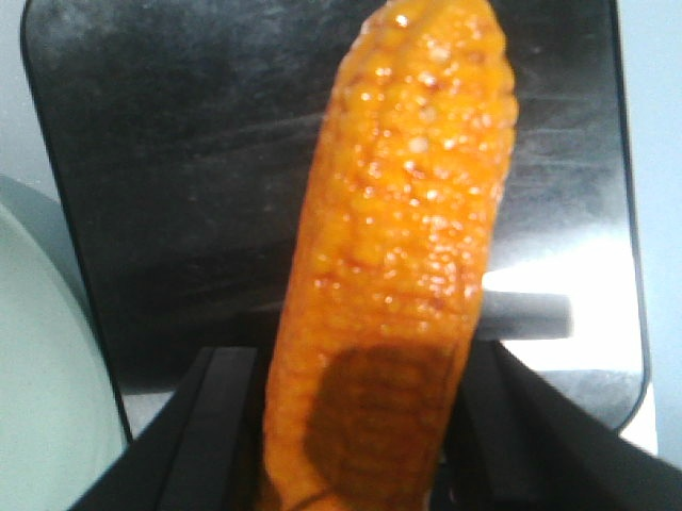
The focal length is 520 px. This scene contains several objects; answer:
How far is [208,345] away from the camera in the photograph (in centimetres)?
13.7

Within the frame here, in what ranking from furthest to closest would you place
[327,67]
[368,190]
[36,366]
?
1. [36,366]
2. [327,67]
3. [368,190]

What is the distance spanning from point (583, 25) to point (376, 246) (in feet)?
0.251

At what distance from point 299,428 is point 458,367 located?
29mm

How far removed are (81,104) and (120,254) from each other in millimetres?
38

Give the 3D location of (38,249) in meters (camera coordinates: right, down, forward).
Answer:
(-0.083, 0.002, 0.146)

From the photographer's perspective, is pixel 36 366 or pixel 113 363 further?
pixel 36 366

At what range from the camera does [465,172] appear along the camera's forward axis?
0.086 metres

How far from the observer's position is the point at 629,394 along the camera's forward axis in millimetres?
132

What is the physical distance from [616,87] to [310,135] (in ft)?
0.232

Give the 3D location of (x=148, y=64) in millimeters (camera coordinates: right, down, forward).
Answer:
(-45, -43, 126)

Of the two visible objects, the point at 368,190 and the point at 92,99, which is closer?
the point at 368,190

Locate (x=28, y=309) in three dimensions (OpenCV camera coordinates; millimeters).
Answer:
(-101, 22, 172)

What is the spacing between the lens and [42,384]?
17.7 cm

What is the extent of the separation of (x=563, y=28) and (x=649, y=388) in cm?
9.0

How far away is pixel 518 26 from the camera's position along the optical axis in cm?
11.9

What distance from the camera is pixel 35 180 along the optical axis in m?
0.172

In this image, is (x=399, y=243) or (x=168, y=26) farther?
(x=168, y=26)

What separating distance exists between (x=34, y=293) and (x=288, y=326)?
0.117m

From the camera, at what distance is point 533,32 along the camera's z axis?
0.119m

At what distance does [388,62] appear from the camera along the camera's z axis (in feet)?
0.277

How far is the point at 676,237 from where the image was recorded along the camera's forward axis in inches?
6.31

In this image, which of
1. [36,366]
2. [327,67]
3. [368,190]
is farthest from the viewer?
[36,366]
